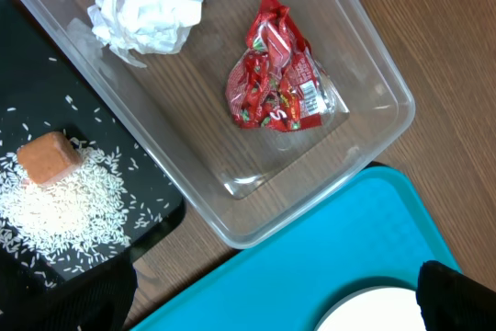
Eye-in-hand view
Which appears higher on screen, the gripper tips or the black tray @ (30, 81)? the black tray @ (30, 81)
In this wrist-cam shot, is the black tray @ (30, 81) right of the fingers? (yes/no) no
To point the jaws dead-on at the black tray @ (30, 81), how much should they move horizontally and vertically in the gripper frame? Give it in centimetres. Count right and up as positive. -22.7, 2.3
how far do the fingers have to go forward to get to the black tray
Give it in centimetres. 20.7
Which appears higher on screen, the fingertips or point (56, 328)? the fingertips
